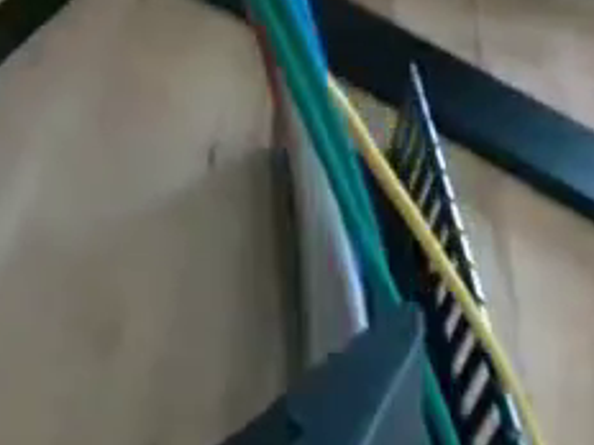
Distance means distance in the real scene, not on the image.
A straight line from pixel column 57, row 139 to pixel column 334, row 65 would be 123 millimetres long.
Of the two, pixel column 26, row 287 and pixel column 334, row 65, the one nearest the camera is pixel column 26, row 287.
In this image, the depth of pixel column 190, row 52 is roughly 379 millimetres.
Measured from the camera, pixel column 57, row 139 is 327 millimetres away.
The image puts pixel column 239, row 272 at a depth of 293 millimetres.
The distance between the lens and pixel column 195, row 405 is 254 millimetres.
